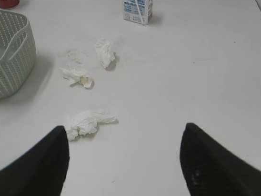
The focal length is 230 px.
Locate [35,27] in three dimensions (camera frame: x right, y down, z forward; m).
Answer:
(-0.222, -0.163, 0.542)

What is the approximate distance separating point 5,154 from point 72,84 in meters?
0.16

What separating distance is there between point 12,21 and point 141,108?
0.921ft

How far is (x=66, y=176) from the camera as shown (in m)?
0.33

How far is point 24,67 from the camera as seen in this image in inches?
15.94

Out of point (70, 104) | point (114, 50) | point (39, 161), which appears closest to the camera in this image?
point (39, 161)

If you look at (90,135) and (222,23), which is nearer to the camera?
(90,135)

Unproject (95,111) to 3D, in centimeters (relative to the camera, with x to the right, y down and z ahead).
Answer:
(-5.7, 2.2, 38.6)

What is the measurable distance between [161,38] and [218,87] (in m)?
0.16

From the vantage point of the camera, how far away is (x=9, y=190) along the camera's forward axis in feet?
0.22

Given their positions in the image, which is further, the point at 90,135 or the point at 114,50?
the point at 114,50

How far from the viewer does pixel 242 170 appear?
7.8 cm

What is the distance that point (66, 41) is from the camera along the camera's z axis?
19.93 inches

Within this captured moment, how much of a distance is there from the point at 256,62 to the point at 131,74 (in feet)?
0.78

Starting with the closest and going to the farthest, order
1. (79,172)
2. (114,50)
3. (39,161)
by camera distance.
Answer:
(39,161) < (79,172) < (114,50)

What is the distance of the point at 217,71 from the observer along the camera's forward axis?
43.7 cm

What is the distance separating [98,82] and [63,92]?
64mm

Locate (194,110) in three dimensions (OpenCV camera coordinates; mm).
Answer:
(104, 21, 385)

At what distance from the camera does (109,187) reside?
0.32 meters

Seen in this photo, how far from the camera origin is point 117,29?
1.723ft

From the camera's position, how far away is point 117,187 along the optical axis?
0.32m

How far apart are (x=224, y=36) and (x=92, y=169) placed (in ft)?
1.25

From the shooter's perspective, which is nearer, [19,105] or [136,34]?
[19,105]
